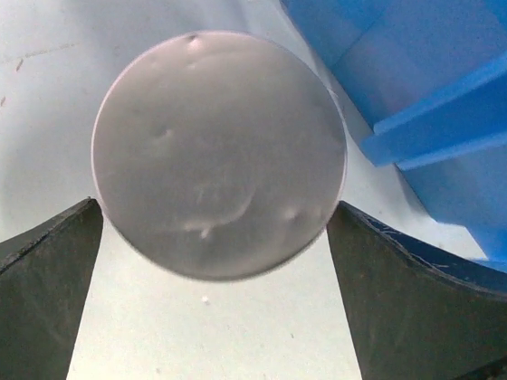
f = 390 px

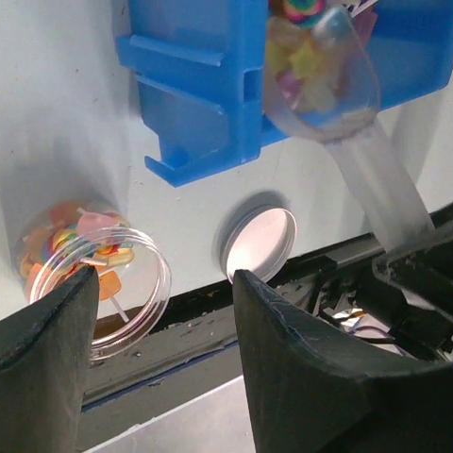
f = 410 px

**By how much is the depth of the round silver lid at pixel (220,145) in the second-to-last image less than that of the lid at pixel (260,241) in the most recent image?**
260 millimetres

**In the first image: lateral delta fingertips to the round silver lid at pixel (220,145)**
3 millimetres right

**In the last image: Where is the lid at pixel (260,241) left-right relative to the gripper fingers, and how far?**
88 millimetres right

